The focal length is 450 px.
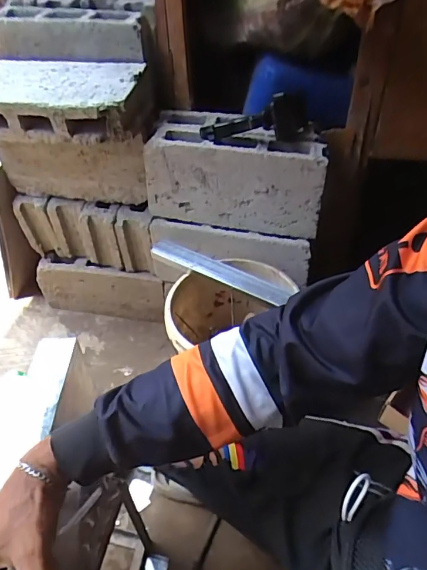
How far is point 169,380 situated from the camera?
40.6 cm

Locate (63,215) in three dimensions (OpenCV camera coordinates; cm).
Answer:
(-40.9, -19.0, 121.7)

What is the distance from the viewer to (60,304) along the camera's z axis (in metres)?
1.425

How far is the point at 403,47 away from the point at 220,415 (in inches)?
36.30

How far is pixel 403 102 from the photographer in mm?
1060

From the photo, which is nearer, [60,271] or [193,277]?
[193,277]

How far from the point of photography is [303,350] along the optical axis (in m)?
0.362

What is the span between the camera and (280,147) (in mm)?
944

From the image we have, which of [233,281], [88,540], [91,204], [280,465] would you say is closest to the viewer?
[280,465]

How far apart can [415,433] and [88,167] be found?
98.3 centimetres

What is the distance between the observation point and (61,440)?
1.283ft

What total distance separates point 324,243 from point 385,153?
0.940ft

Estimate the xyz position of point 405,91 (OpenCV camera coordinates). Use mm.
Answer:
(446, -450, 1039)

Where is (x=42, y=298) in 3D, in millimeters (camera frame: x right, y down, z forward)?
(-566, 46, 1477)

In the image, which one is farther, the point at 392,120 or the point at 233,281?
the point at 392,120

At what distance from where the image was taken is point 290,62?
102.5 centimetres

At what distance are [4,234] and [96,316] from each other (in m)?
0.363

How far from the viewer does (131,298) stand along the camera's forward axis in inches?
52.28

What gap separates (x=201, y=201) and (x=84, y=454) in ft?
2.467

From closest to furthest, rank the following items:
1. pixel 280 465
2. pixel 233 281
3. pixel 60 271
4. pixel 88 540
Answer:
pixel 280 465 → pixel 88 540 → pixel 233 281 → pixel 60 271

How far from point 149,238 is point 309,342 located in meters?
0.854

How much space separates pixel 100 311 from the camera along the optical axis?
1425 mm

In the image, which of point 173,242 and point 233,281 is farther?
point 173,242
